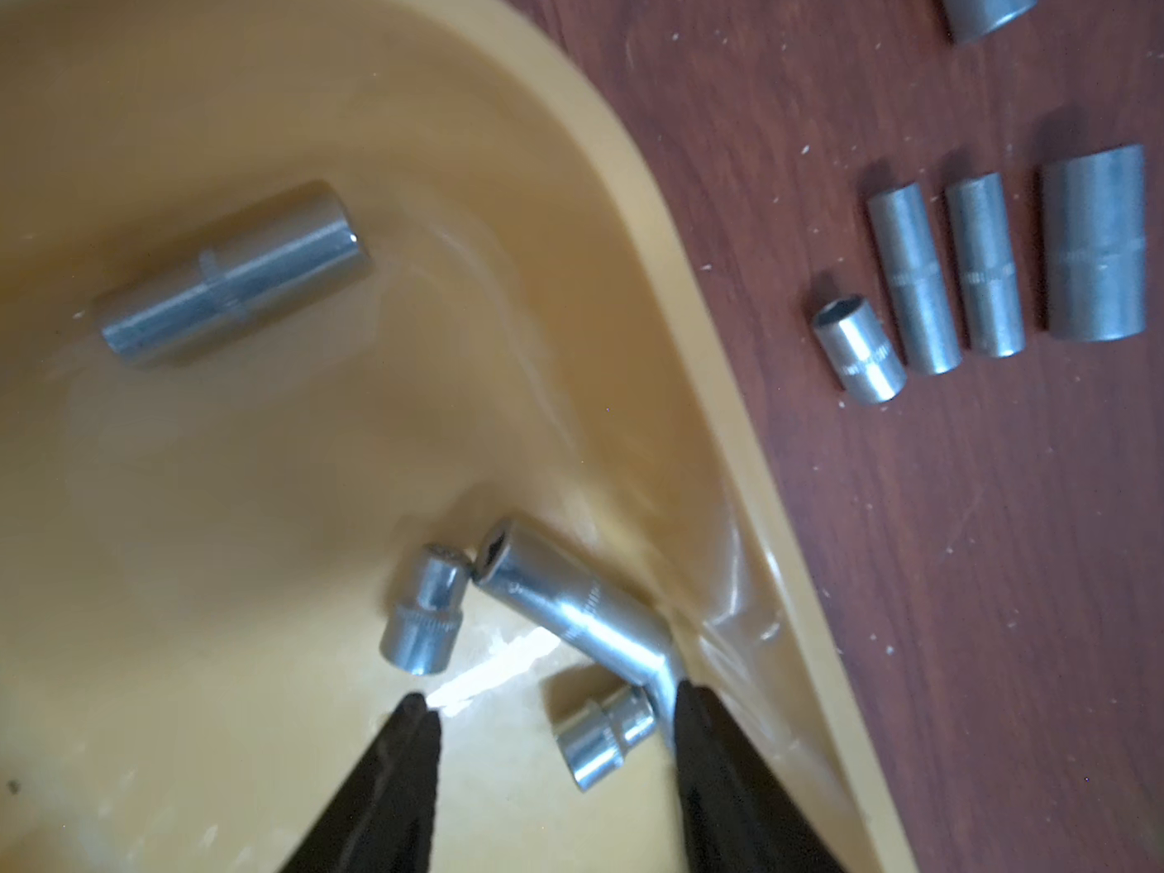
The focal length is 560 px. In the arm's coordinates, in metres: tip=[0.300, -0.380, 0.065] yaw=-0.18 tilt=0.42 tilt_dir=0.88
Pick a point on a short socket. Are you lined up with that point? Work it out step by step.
Short socket: pixel (605, 734)
Where the gripper would land: (534, 597)
Offset right in the picture ~ 0.017 m
Offset up in the picture ~ -0.034 m
Picture right, in the arm's axes = (cos(yaw), sin(yaw)) = (cos(-0.18), sin(-0.18)) = (0.984, -0.179)
Picture up, in the arm's axes = (-sin(yaw), cos(yaw)) = (0.179, 0.984)
Move = offset right * picture right + offset up * picture up = 0.017 * (0.984, -0.179) + (-0.034) * (0.179, 0.984) = (0.011, -0.036) m
Target = tip + move = (0.300, -0.380) + (0.011, -0.036) = (0.311, -0.416) m
Length of the move = sqrt(0.011**2 + (-0.036)**2) = 0.038 m
Lined up (within 0.02 m)? 0.038 >= 0.02, so no
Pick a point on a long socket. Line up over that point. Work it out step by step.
Long socket: pixel (572, 610)
Where the gripper would land: (534, 597)
Offset right in the picture ~ 0.009 m
Offset up in the picture ~ -0.003 m
Picture right, in the arm's axes = (cos(yaw), sin(yaw)) = (cos(-0.18), sin(-0.18)) = (0.984, -0.179)
Picture up, in the arm's axes = (-sin(yaw), cos(yaw)) = (0.179, 0.984)
Move = offset right * picture right + offset up * picture up = 0.009 * (0.984, -0.179) + (-0.003) * (0.179, 0.984) = (0.008, -0.005) m
Target = tip + move = (0.300, -0.380) + (0.008, -0.005) = (0.308, -0.385) m
Length of the move = sqrt(0.008**2 + (-0.005)**2) = 0.009 m
Lined up before the move (within 0.02 m)? 0.009 < 0.02, so yes
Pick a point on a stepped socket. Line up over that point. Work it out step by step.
Stepped socket: pixel (233, 275)
Where the gripper would land: (534, 597)
Offset right in the picture ~ -0.058 m
Offset up in the picture ~ 0.069 m
Picture right, in the arm's axes = (cos(yaw), sin(yaw)) = (cos(-0.18), sin(-0.18)) = (0.984, -0.179)
Picture up, in the arm's axes = (-sin(yaw), cos(yaw)) = (0.179, 0.984)
Move = offset right * picture right + offset up * picture up = -0.058 * (0.984, -0.179) + 0.069 * (0.179, 0.984) = (-0.045, 0.078) m
Target = tip + move = (0.300, -0.380) + (-0.045, 0.078) = (0.255, -0.302) m
Length of the move = sqrt((-0.045)**2 + 0.078**2) = 0.090 m
Lined up before the move (within 0.02 m)? 0.090 >= 0.02, so no
